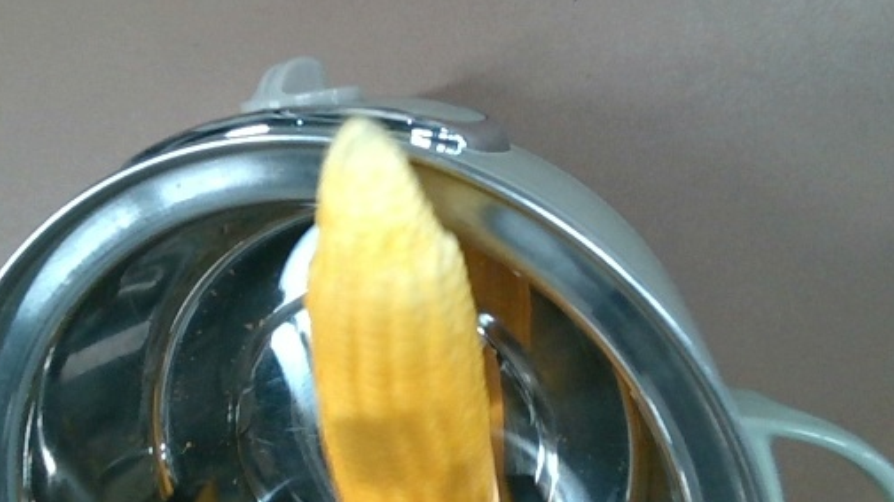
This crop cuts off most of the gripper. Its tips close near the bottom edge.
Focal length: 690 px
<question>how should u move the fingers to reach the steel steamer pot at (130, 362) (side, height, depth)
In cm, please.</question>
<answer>7.6 centimetres left, 1.8 centimetres up and 5.8 centimetres forward.</answer>
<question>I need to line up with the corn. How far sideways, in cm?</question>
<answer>0.9 centimetres right.</answer>
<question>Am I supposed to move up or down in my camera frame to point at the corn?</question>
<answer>Up.</answer>
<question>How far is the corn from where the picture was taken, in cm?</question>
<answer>15.5 centimetres.</answer>
